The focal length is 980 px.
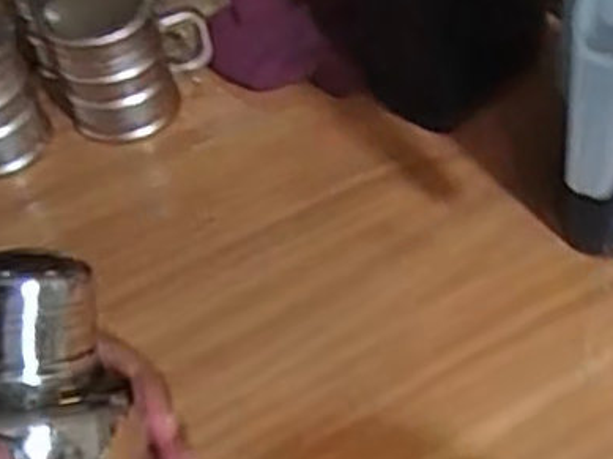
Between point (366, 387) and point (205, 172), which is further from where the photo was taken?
point (205, 172)

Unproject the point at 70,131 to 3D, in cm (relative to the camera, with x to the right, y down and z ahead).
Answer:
(-16.1, -6.7, 68.0)

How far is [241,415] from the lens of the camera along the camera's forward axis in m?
0.518

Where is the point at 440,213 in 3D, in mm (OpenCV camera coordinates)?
(82, -10, 595)

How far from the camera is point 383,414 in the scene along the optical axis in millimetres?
515

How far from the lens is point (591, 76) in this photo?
1.310 ft

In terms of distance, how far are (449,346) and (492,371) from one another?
27 mm

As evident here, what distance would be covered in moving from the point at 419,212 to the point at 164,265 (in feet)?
0.518

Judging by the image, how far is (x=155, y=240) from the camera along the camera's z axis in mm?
615

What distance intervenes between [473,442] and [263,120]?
0.283 meters

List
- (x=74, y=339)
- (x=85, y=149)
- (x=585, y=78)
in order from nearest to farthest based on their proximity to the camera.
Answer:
(x=74, y=339), (x=585, y=78), (x=85, y=149)

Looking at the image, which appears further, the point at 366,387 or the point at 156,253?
the point at 156,253

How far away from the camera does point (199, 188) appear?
0.642 metres

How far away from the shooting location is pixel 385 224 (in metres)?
0.592

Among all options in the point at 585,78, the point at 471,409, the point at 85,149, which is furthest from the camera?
the point at 85,149

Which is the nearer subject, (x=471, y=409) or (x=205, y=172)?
(x=471, y=409)

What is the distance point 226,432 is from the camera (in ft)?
1.685

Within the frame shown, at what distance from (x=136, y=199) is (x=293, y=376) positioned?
179mm

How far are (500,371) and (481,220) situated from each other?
104 millimetres

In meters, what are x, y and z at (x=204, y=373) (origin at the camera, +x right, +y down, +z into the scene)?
(-0.054, 0.076, 0.535)

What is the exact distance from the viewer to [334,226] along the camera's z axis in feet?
1.973

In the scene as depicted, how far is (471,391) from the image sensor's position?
0.517m

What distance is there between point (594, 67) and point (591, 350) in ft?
0.623
